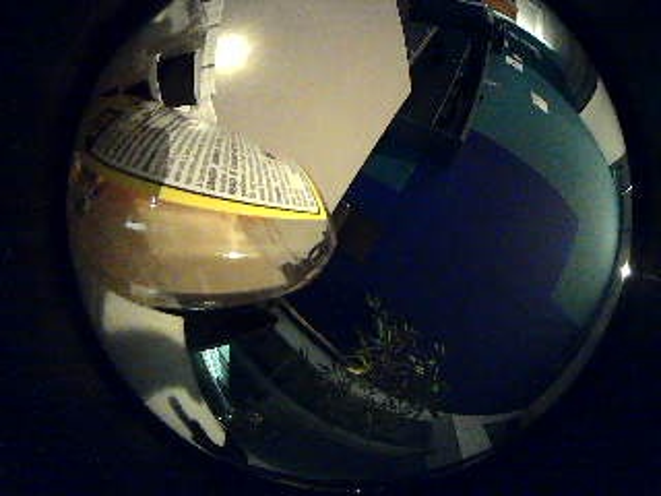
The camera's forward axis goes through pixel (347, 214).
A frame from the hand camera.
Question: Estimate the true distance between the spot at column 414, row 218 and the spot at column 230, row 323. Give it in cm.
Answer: 253.3 cm

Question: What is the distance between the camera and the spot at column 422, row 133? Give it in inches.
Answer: 37.2 in

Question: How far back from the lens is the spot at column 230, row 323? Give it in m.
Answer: 1.327 m

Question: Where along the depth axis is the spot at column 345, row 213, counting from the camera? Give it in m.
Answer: 1.579 m

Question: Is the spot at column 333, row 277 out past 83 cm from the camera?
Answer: yes

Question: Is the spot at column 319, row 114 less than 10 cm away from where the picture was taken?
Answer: no

